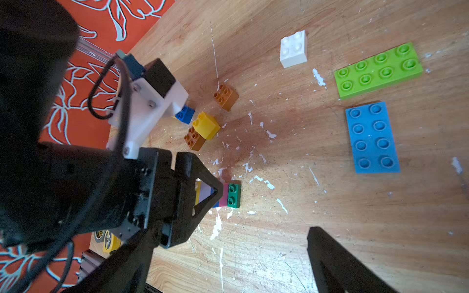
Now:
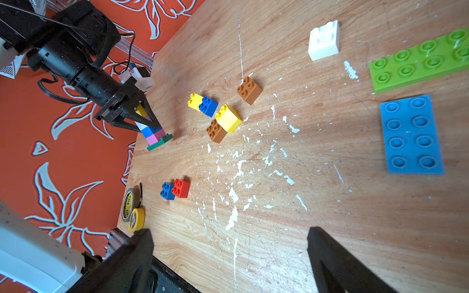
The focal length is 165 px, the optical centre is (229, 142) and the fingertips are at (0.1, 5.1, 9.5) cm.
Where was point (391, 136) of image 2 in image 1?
[356, 140]
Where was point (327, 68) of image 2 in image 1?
[298, 75]
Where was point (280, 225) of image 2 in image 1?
[263, 230]
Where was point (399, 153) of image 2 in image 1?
[363, 155]
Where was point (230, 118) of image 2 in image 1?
[209, 125]
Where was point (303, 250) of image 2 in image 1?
[286, 252]
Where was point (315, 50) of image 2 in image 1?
[286, 58]
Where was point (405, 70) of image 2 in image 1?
[364, 79]
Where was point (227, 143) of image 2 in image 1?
[206, 150]
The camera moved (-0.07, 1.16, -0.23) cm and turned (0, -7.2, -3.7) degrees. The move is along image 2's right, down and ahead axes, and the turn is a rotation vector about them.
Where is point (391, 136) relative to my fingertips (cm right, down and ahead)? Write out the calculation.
In image 1: (356, 140)
Lens distortion: small, but non-square pixels can throw off triangulation
Estimated depth ≈ 15.2 cm
Right of the camera = (x - centre x) · depth / focal length = (391 - 229) · 15.2 / 165 = 14.9 cm
Down from the camera = (y - centre y) · depth / focal length = (136 - 142) · 15.2 / 165 = -0.6 cm
Offset = (right, down, depth) - fingertips = (14.9, -0.6, 15.2) - (0.1, 5.1, 9.5) = (14.8, -5.7, 5.7) cm
Between the fingers? no
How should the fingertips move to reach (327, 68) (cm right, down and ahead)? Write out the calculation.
In image 1: (298, 75)
Lens distortion: small
Without the rotation = (298, 75) rotated by (0, 7.2, 3.7) degrees = (328, 76)
Shift in y = 76 - 68 = 8 px, too small to triangulate
Estimated depth ≈ 21.6 cm
Right of the camera ≈ 13.0 cm
Down from the camera ≈ -9.1 cm
Offset = (right, down, depth) - fingertips = (13.0, -9.1, 21.6) - (0.1, 5.1, 9.5) = (12.9, -14.2, 12.1) cm
Between the fingers? no
